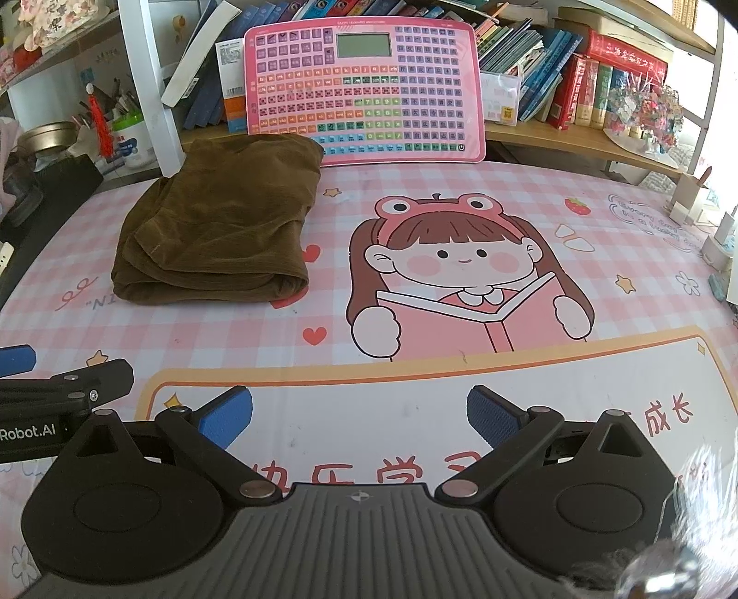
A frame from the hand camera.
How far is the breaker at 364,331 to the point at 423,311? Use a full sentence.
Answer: I don't see any breaker in this image.
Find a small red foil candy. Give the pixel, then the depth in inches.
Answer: The camera can't see the small red foil candy from here.
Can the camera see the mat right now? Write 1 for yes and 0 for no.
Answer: 1
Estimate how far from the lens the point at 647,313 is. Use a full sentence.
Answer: The point at 647,313 sits 9.4 inches from the camera.
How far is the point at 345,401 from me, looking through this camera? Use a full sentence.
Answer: The depth at the point at 345,401 is 8.1 inches.
